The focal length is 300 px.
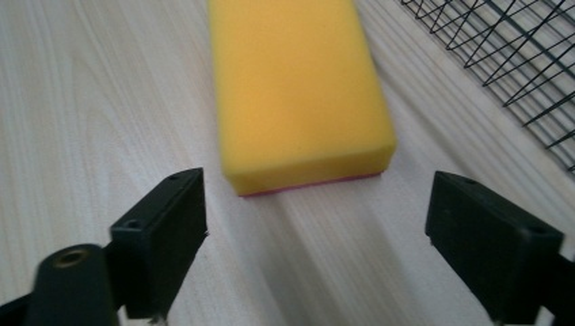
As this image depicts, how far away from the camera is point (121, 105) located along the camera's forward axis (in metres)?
0.164

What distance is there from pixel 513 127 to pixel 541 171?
2.4 cm

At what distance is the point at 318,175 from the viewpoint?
0.129 m

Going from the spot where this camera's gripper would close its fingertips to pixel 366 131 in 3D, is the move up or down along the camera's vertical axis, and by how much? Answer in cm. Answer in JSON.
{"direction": "up", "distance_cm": 1.9}

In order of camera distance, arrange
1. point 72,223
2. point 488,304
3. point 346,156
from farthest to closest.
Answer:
1. point 72,223
2. point 346,156
3. point 488,304

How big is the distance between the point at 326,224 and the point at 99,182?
0.380 ft

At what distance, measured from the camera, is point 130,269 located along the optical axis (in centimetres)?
6.4

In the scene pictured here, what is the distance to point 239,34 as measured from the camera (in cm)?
13.9

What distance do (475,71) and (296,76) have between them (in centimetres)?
9.7

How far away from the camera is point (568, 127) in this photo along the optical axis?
13.7cm

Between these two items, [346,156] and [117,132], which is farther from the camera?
[117,132]

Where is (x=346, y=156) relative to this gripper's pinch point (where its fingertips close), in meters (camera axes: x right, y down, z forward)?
(0.015, -0.009, 0.004)

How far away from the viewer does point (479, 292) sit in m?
0.071

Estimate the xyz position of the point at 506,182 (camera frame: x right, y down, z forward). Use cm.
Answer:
(9.9, 0.9, 13.1)

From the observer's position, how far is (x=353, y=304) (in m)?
0.121

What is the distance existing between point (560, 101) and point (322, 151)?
0.121 metres

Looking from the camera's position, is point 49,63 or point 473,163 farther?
point 49,63

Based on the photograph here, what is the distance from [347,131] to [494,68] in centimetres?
9.6

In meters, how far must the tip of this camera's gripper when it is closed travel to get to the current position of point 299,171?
0.011

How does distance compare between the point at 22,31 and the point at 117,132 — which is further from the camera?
the point at 22,31

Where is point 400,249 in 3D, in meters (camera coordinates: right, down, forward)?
(0.049, 0.037, 0.126)

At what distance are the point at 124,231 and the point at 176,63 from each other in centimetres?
13.4

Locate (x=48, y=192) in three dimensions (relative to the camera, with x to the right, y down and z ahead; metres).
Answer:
(-0.123, 0.015, 0.150)

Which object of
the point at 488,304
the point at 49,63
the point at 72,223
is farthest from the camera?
the point at 49,63

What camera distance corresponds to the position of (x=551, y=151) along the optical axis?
134 mm

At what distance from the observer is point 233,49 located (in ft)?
0.449

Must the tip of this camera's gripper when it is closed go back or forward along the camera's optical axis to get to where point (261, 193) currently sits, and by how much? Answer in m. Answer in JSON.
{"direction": "forward", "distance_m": 0.026}
